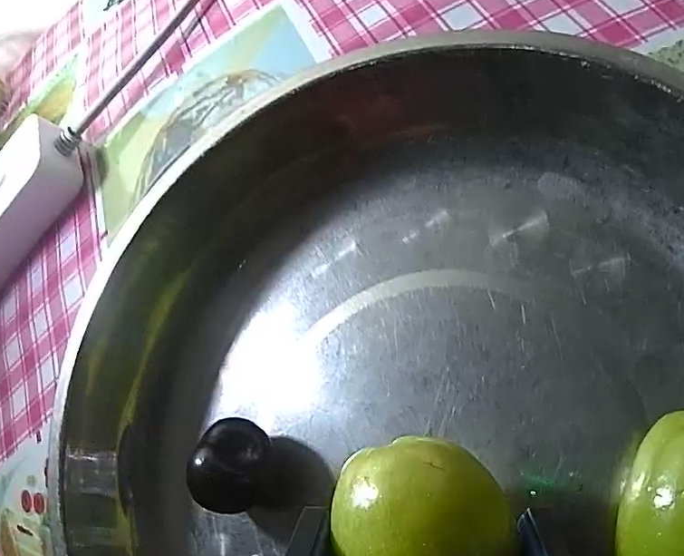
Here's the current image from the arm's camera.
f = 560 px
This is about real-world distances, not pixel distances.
The estimated distance from point 390,23 to point 562,231 is 10.9 centimetres.
Point 562,231 has a depth from the camera of 14.0 centimetres.
The vector from point 91,45 to point 290,206 has a length of 23.6 centimetres.
In this image, the depth of point 125,310 is roughly 16.6 centimetres.
Of point 80,192 and point 91,45, the camera is farther from point 91,45.
A string stretched from point 671,416 to point 125,310 would measure 15.3 centimetres.
